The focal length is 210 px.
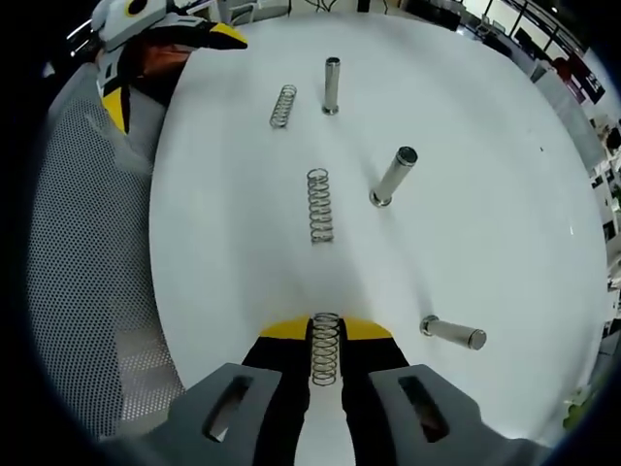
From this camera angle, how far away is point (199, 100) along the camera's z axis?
7.54 inches

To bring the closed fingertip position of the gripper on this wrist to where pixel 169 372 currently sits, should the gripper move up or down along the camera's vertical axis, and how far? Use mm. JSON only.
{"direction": "down", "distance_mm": 71}

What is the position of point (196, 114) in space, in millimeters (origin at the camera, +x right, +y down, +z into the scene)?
(-144, -135, 184)

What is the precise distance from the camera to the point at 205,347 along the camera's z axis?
4.78 inches

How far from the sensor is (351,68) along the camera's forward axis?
0.202 m

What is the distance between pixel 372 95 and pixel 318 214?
15.1cm

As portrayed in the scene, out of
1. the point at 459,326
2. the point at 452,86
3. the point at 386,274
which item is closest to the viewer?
the point at 459,326

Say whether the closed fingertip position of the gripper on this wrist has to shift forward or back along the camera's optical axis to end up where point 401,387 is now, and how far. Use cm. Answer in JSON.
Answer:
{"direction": "back", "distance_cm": 7.9}

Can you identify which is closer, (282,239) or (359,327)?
(359,327)

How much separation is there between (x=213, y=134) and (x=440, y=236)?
0.746 ft

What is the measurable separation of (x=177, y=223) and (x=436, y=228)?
0.709 feet

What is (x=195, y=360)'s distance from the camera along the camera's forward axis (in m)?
0.118

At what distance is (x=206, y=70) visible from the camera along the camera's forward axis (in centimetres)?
21.6

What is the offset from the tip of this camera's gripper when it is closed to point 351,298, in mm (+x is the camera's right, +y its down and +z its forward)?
(19, -14, 8)

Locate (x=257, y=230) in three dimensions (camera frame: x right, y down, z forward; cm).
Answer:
(-4.4, 0.1, 14.6)

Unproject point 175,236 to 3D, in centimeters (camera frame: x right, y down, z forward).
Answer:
(-12.2, 0.7, 14.5)

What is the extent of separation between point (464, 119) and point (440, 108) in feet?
0.121

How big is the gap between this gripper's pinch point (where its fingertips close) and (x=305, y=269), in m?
0.039

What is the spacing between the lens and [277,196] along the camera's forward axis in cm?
15.3

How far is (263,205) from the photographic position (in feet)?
0.496

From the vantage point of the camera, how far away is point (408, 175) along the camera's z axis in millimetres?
158

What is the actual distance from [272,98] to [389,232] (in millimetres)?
178

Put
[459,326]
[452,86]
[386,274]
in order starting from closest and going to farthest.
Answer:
[459,326] < [386,274] < [452,86]

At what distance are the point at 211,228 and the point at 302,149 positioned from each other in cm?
9.9

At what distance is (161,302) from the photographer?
12.9 centimetres

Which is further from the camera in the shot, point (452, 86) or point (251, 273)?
point (452, 86)

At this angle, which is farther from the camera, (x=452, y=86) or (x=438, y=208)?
(x=452, y=86)
